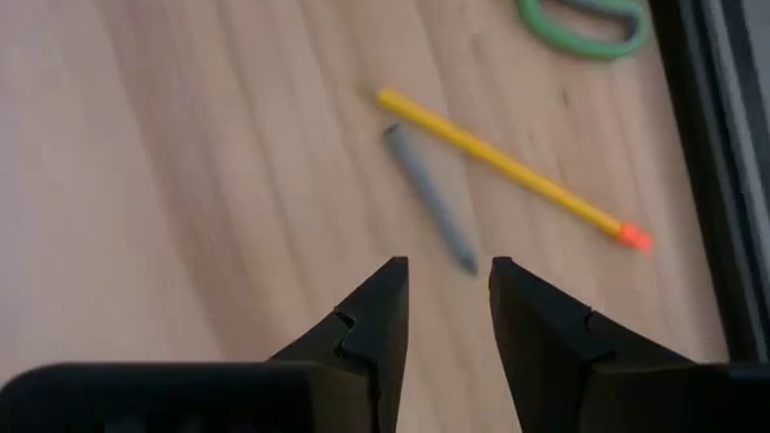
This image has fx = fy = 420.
Q: If this photo were cut into a left photo and a right photo, which one, right or left, would the yellow pencil at (508, 171) mostly fit into?
A: right
Q: Of two statements, 'the yellow pencil at (508, 171) is left of the centre' and 'the yellow pencil at (508, 171) is right of the centre', which is true, the second or the first?
A: the second
